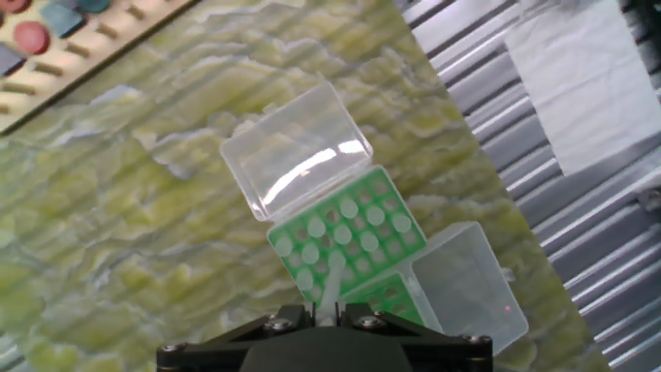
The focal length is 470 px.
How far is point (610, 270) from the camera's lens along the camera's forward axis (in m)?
0.570

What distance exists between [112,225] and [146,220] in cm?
4.2

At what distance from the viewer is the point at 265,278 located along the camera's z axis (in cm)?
57.2

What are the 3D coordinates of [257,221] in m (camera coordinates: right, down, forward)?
(-0.092, 0.048, 0.563)

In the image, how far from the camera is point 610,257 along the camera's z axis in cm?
56.8

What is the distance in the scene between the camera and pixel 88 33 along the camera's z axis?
530mm

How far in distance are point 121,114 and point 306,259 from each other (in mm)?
299

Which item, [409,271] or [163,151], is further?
[163,151]

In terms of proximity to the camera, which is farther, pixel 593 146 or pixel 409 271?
pixel 593 146

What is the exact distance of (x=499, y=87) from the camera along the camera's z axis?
544 millimetres

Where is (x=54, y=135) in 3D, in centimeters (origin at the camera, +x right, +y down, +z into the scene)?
(-33.0, -5.4, 55.4)

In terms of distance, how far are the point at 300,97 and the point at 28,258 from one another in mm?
386

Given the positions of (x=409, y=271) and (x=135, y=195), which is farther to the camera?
(x=135, y=195)

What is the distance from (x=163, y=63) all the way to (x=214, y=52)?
0.061 meters

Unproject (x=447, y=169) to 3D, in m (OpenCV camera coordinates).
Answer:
(0.135, -0.014, 0.554)

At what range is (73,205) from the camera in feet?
1.848

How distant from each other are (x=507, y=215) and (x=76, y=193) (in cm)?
51.6

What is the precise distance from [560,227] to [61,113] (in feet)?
1.994

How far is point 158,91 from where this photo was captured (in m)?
0.547

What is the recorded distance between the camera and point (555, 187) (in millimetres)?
558

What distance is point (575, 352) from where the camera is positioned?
57.9cm
